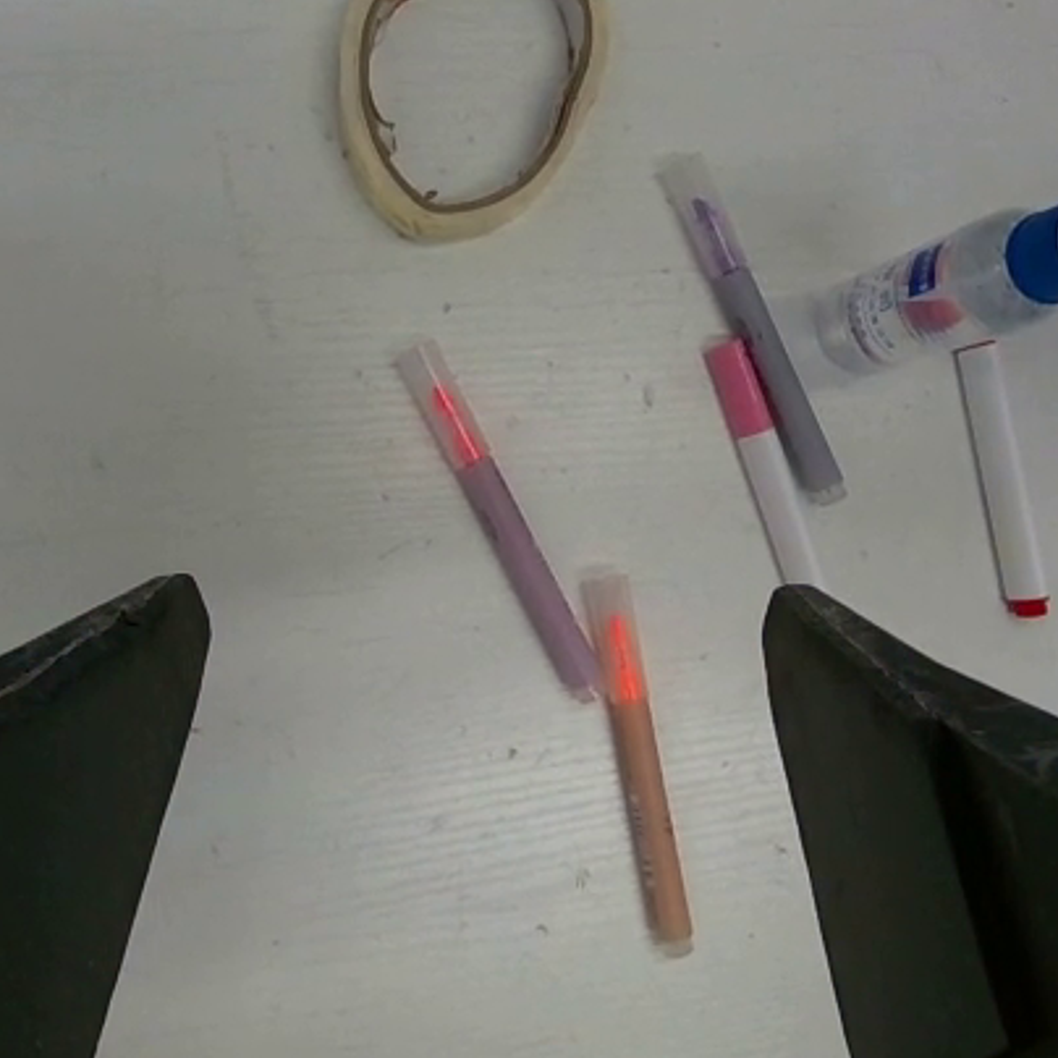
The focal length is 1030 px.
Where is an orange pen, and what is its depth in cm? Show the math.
Position in the image: (608, 608)
Edges: (604, 577), (672, 953)
Apparent span = sqrt((672 - 604)**2 + (953 - 577)**2) = 382 px
True span ~ 12.0 cm
Distance = focal length * true span / apparent span = 1030 * 12.0 / 382 = 32.4 cm
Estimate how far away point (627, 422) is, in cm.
32.6
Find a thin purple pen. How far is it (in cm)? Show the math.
Position in the image: (422, 367)
Edges: (413, 349), (595, 694)
Apparent span = sqrt((595 - 413)**2 + (694 - 349)**2) = 390 px
True span ~ 11.8 cm
Distance = focal length * true span / apparent span = 1030 * 11.8 / 390 = 31.2 cm
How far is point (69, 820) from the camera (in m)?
0.11
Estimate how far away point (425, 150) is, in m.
0.32
